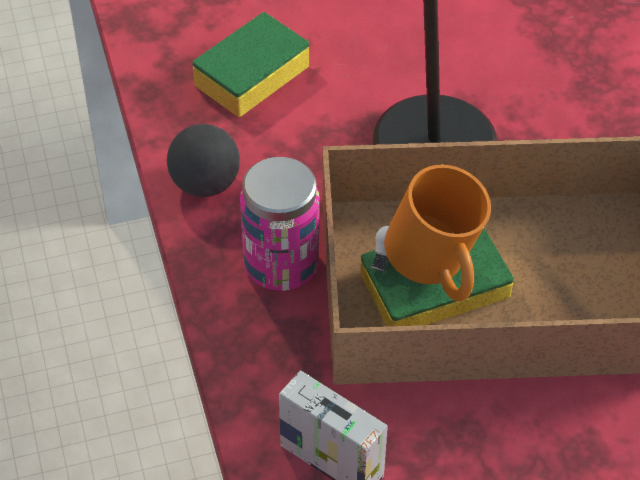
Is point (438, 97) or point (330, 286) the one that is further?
point (438, 97)

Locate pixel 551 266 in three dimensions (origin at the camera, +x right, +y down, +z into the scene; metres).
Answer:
(0.205, 0.023, 1.320)

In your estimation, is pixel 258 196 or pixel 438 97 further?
pixel 438 97

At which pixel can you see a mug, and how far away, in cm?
(445,211), 126.8 cm

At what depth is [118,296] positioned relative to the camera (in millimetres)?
2047

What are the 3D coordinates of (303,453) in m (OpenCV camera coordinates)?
(-0.013, 0.171, 1.190)

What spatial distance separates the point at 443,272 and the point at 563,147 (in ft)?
0.594

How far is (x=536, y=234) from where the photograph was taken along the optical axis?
1342 millimetres

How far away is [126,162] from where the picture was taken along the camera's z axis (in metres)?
2.034

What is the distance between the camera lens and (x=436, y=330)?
1190 millimetres

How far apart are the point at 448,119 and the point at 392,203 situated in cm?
10.8

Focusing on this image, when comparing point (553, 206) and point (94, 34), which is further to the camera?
point (94, 34)

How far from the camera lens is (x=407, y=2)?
153.6cm

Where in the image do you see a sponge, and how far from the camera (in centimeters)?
(251, 64), 143.1 centimeters

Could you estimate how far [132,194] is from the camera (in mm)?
2088

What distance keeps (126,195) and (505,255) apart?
87.9cm

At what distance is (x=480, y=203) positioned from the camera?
1.225 m

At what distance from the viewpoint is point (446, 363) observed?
1228 mm

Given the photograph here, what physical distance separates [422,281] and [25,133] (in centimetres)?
113.8
